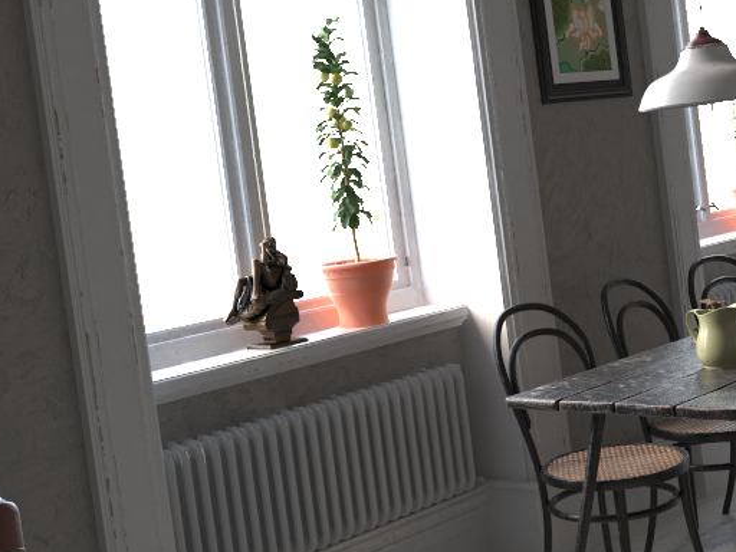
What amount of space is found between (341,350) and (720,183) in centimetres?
915

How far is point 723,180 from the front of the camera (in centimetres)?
1230

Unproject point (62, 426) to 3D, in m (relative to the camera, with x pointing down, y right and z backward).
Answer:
(0.36, -0.72, -3.08)

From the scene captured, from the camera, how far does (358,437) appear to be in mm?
3899

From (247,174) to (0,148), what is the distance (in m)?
1.06

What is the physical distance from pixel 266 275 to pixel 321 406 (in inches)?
16.4

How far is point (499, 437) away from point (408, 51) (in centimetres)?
133

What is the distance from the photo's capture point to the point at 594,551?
437 cm

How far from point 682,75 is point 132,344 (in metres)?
1.55

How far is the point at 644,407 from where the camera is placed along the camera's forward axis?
315 centimetres

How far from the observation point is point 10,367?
2.99m

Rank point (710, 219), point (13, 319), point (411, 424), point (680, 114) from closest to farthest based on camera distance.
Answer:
point (13, 319) → point (411, 424) → point (680, 114) → point (710, 219)

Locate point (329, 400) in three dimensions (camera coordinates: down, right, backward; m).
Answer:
(0.37, -0.11, -3.82)

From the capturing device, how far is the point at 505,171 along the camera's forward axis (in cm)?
413

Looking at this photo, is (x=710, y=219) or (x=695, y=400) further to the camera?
(x=710, y=219)

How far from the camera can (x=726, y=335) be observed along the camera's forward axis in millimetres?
3450

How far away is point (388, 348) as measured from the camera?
4095 millimetres

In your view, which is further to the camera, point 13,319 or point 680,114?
point 680,114

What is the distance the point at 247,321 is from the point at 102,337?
0.74 m

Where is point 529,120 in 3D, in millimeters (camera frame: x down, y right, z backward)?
(-520, 540, -4211)

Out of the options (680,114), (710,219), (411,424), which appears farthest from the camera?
(710,219)

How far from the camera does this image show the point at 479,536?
4.33 meters
